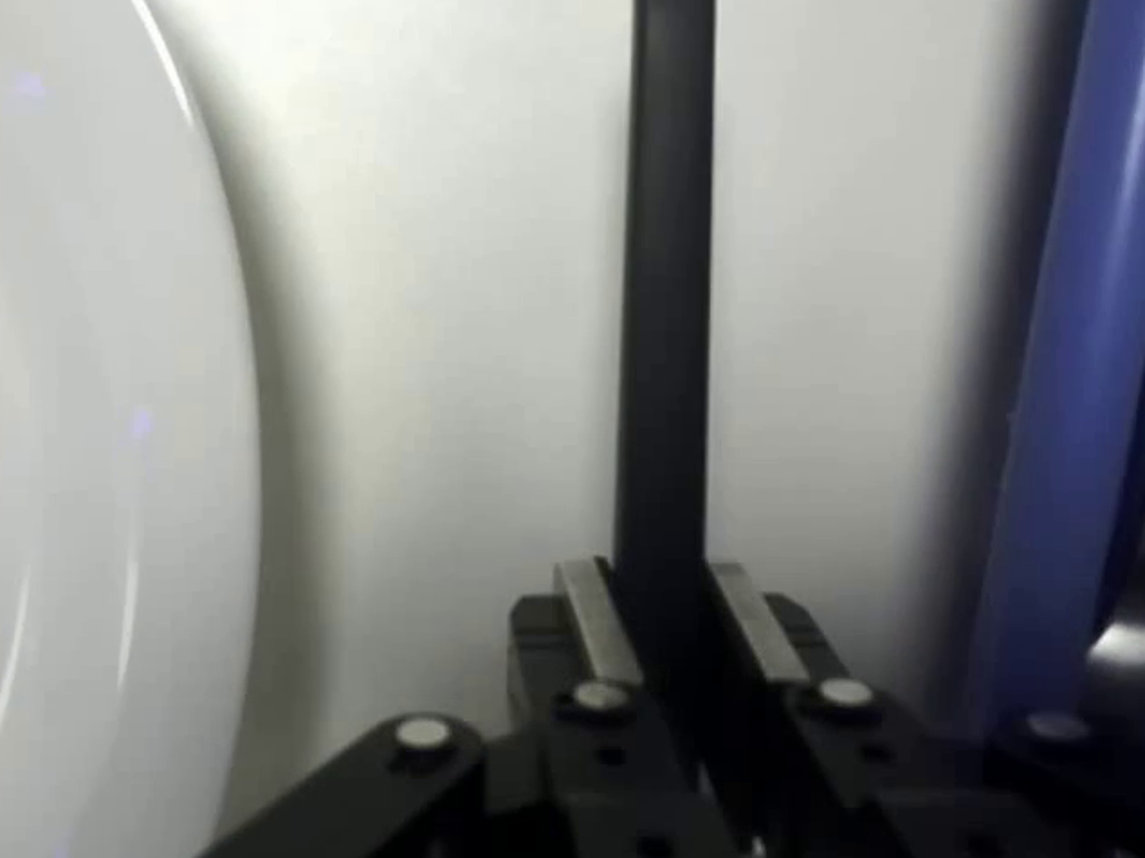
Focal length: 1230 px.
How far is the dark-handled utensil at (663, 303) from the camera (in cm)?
17.2
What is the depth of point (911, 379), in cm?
19.5
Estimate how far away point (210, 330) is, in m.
0.173
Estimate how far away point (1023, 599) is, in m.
0.155
